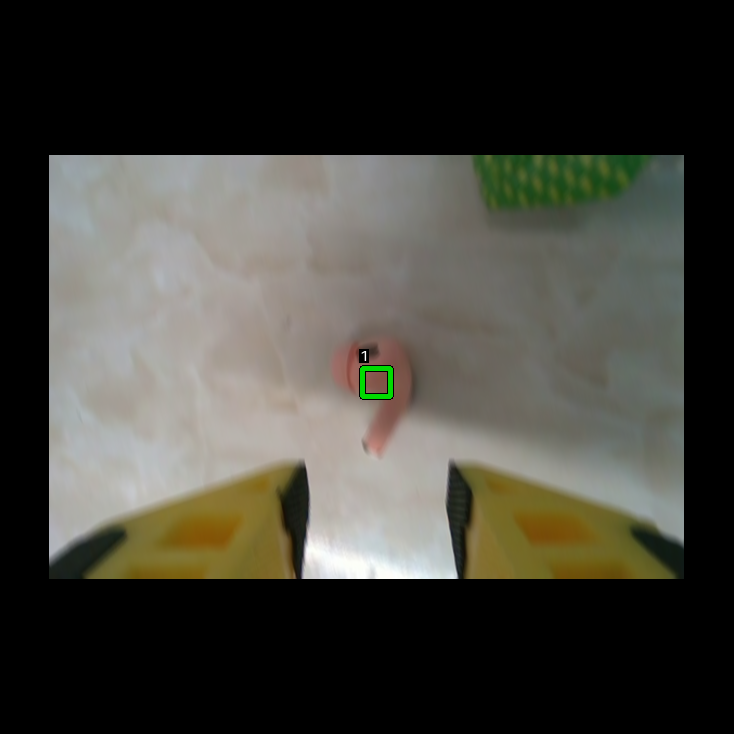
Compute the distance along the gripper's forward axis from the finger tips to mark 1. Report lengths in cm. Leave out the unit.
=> 2.5
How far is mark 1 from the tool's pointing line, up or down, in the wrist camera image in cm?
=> up 1.0
